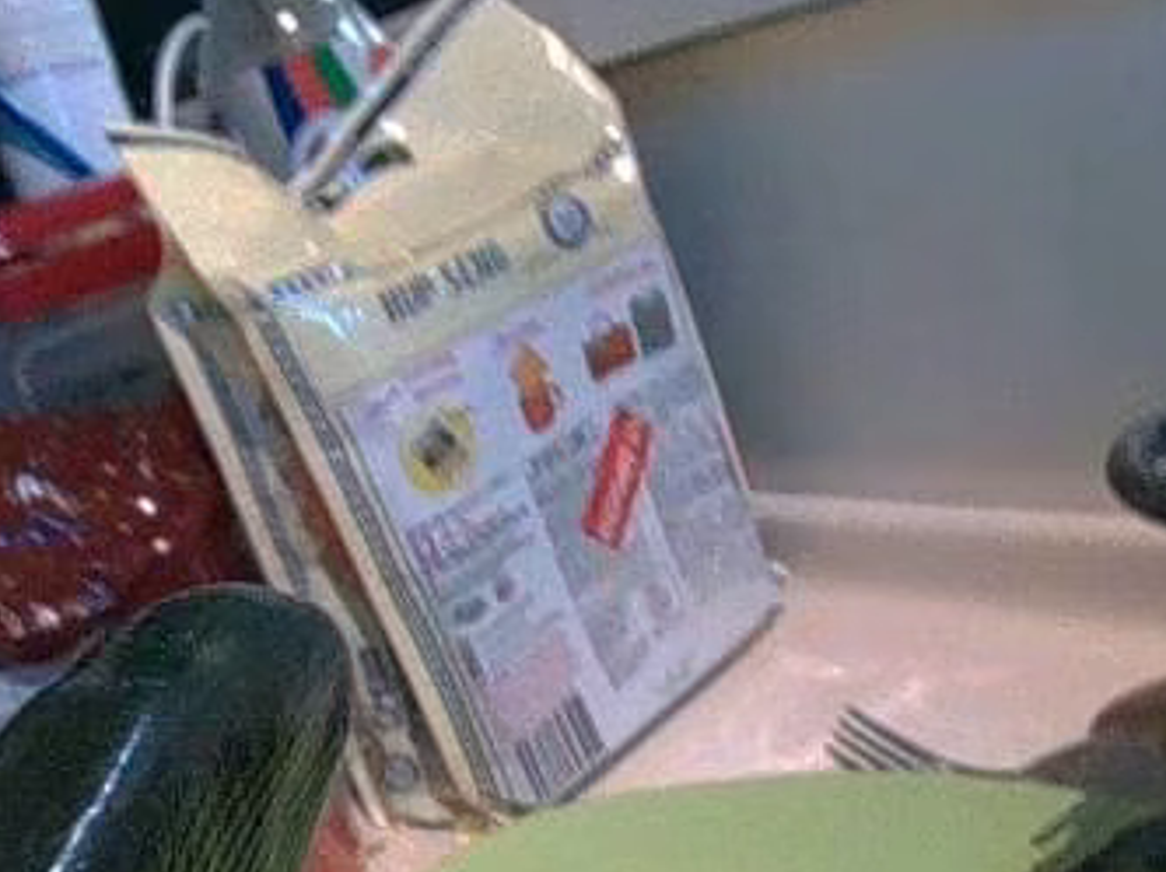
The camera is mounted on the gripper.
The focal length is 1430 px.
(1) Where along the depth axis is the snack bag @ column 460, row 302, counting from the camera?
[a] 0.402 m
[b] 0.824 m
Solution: [a]
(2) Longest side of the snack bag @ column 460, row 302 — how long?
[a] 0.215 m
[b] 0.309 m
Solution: [a]
